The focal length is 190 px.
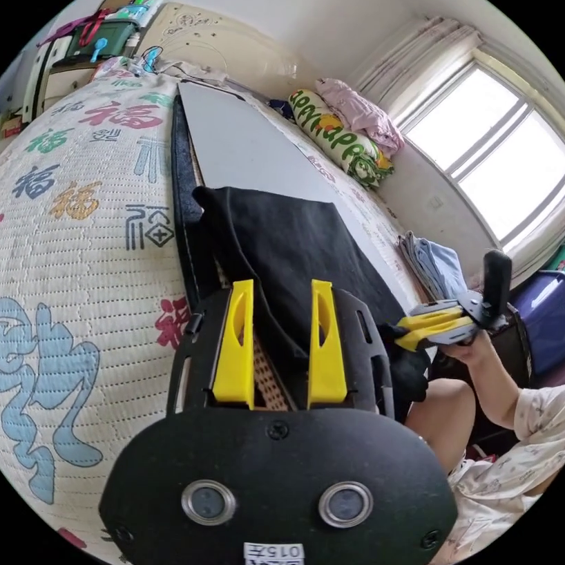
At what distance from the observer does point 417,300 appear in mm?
877

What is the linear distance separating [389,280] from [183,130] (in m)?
0.920

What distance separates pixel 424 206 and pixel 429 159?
65.7 centimetres

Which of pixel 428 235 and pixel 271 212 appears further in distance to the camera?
pixel 428 235

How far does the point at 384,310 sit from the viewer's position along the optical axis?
0.512 meters

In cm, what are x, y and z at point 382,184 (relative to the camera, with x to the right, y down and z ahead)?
(132.2, -129.2, 216.9)

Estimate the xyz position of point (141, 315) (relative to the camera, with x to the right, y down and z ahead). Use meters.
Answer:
(-0.189, 0.046, 0.217)

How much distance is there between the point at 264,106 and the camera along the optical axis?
5.477 ft

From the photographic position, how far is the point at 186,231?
0.305 metres

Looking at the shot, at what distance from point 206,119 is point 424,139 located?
3.037 metres

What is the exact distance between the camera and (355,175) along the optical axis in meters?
1.845

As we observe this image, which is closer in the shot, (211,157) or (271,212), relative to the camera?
(271,212)

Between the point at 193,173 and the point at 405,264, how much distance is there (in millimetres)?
1220

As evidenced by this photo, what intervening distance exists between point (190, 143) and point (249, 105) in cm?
137.4

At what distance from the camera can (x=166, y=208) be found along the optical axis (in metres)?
0.315

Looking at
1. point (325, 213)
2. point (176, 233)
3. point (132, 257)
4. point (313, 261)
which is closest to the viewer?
point (132, 257)

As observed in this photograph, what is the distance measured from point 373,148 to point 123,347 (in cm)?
237.9

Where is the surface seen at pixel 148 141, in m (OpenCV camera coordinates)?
(-0.379, -0.394, 0.375)

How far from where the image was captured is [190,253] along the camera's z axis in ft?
0.961

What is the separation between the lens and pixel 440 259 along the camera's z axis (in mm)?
1005

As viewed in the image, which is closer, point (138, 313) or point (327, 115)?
point (138, 313)

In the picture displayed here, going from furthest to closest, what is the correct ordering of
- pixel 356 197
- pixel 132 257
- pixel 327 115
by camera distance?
pixel 327 115 > pixel 356 197 > pixel 132 257

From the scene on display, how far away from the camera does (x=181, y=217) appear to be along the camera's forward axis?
0.313 meters
